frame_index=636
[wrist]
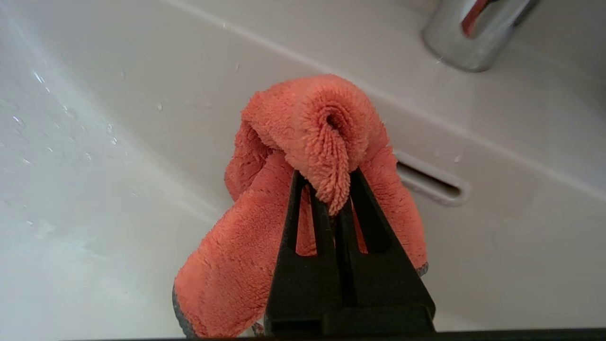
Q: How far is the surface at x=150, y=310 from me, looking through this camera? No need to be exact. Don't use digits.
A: One hundred sixty-two millimetres.
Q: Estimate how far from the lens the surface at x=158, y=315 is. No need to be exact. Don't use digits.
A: One hundred sixty-two millimetres.
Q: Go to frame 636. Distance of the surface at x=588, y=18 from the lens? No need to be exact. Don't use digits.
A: One hundred ninety-nine millimetres.
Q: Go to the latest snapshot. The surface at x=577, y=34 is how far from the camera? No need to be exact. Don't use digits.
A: Two hundred six millimetres.
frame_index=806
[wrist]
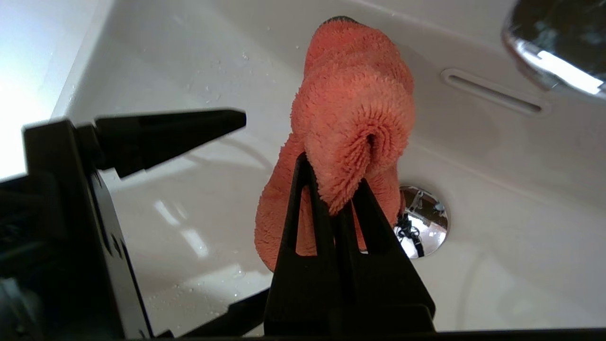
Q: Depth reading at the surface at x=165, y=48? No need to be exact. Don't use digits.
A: Two hundred seventy-six millimetres.
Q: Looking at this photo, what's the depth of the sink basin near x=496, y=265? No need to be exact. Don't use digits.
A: Two hundred forty-eight millimetres.
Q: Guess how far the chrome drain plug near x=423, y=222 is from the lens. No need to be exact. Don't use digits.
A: Two hundred sixty-six millimetres.
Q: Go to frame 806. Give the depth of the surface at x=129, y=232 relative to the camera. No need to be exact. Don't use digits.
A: Three hundred fourteen millimetres.
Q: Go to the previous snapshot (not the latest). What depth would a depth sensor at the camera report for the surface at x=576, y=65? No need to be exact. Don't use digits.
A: Two hundred sixteen millimetres.
